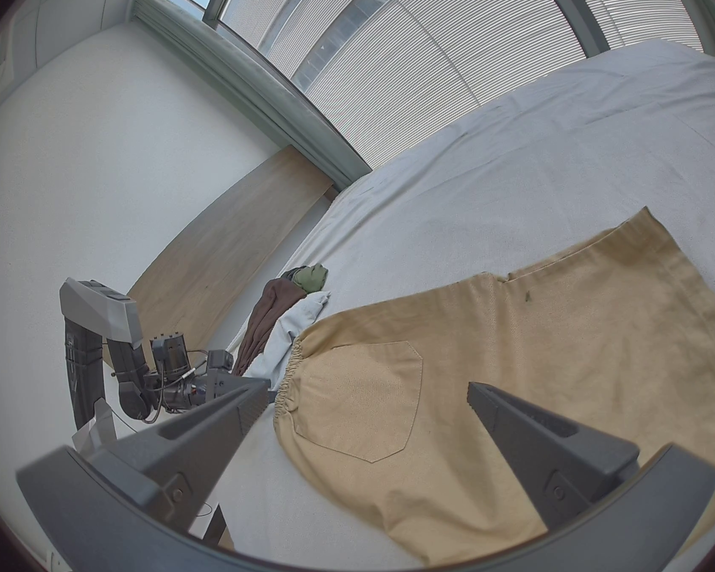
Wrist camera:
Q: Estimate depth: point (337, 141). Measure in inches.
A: Depth: 44.7 inches.
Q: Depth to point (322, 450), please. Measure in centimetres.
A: Roughly 18.5 centimetres.
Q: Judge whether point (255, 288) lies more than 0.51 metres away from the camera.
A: yes
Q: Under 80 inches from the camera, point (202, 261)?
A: yes
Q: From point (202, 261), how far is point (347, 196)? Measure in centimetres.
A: Somewhere around 78.4 centimetres.
